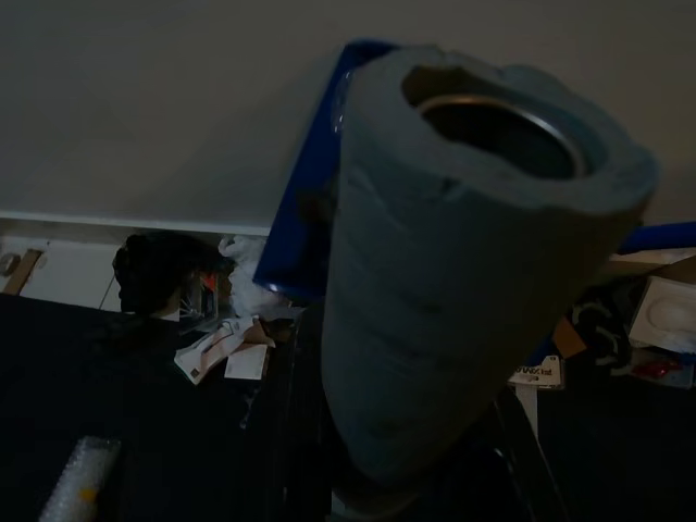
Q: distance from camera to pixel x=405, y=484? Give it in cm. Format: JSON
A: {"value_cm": 7}
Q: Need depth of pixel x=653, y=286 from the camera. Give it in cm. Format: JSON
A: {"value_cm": 58}
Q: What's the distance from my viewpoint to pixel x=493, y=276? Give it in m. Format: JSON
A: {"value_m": 0.05}
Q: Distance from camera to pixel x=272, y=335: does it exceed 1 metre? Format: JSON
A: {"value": false}
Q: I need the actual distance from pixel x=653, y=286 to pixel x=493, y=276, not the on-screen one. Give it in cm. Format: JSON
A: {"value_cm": 66}
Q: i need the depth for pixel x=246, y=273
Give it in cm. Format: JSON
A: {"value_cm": 74}
